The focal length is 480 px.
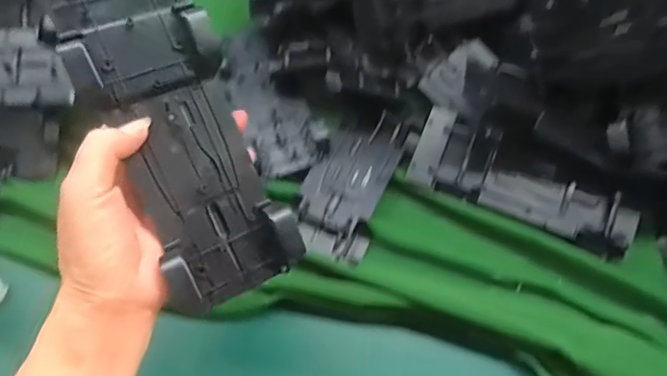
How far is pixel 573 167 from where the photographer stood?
0.404m

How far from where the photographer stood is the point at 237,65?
50.8 centimetres

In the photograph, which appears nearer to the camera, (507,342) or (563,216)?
(507,342)

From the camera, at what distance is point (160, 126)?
286mm

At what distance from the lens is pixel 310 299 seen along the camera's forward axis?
376mm

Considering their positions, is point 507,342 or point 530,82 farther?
point 530,82

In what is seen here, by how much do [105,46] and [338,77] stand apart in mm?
229

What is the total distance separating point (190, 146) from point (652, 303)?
37.3 centimetres

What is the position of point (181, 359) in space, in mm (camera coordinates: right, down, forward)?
(-115, 131, 371)

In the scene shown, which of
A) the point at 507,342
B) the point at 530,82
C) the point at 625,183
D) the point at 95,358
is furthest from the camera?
the point at 530,82

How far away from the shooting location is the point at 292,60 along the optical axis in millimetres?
462

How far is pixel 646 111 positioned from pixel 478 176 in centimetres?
14.6

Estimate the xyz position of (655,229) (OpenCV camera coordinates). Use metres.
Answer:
(0.290, 0.037, 0.421)

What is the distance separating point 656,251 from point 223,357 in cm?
37.9

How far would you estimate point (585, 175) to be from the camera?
401mm

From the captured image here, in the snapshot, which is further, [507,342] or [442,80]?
[442,80]

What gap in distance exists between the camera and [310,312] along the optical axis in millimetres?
377

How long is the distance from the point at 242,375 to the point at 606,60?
0.393m

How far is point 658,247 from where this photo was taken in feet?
1.354

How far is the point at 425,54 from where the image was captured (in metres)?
0.475

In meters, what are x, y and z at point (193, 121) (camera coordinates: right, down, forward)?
(-0.084, -0.040, 0.293)

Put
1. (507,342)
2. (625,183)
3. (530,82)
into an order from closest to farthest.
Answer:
(507,342), (625,183), (530,82)

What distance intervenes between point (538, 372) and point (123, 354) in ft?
0.928
